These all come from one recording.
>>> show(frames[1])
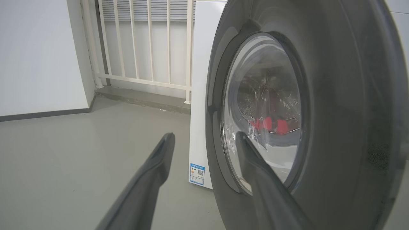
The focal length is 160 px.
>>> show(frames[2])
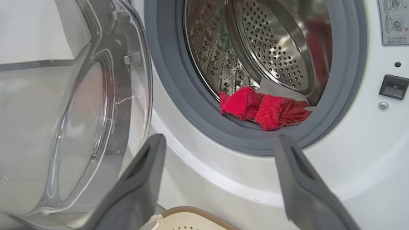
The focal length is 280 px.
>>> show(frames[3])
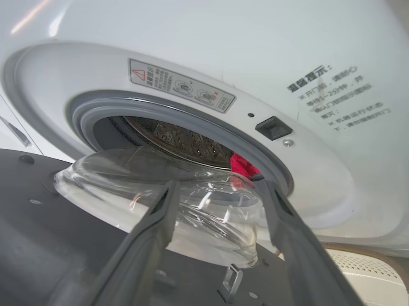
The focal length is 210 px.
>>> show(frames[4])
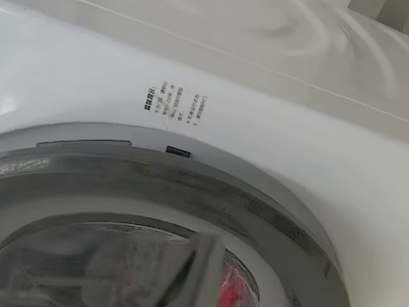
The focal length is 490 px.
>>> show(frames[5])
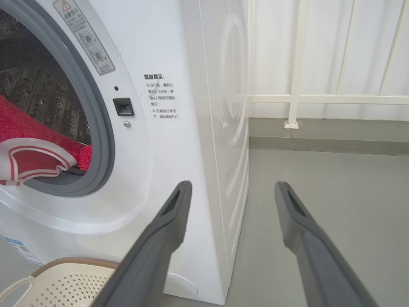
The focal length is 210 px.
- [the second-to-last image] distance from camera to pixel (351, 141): 0.425 m
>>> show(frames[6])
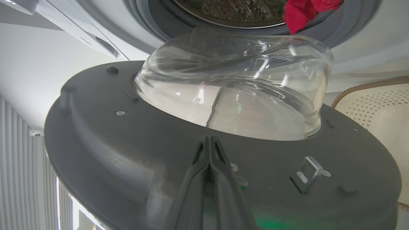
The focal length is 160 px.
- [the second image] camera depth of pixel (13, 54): 0.233 m
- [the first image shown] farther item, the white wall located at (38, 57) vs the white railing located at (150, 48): The white railing
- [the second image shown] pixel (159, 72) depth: 0.480 m
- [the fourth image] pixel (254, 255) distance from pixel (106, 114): 0.179 m
